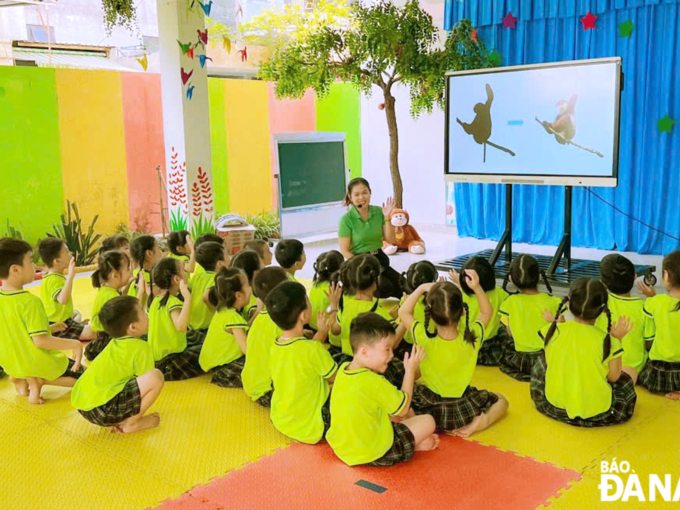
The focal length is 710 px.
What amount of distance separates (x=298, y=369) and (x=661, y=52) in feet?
17.7

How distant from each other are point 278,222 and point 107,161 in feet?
6.71

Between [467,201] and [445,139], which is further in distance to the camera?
[467,201]

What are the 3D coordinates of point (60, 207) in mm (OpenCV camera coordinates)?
(-2830, -486, 7210)

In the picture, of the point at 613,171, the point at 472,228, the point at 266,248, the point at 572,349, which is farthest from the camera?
the point at 472,228

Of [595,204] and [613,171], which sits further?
[595,204]

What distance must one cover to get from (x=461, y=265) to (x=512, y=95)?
1477 millimetres

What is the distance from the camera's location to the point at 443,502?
2464 mm

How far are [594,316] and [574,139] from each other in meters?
3.08

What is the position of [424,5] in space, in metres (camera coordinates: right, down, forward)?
(1.00, -2.96, 8.48)

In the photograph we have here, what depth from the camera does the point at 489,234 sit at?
822cm

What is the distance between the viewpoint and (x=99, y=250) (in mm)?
6398

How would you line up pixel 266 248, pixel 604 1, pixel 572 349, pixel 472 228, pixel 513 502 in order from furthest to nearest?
1. pixel 472 228
2. pixel 604 1
3. pixel 266 248
4. pixel 572 349
5. pixel 513 502

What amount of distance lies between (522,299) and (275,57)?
14.7ft

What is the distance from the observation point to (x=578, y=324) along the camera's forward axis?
292 cm

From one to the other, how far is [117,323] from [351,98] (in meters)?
7.19

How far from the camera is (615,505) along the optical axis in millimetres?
2411

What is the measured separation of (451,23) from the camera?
7.99 metres

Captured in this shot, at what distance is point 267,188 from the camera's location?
9.34 m

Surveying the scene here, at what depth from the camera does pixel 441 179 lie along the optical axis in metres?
8.77

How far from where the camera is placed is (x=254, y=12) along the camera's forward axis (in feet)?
41.8

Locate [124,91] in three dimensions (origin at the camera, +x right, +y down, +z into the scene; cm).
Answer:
(-234, -178, 773)

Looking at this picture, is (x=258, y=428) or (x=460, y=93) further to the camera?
(x=460, y=93)
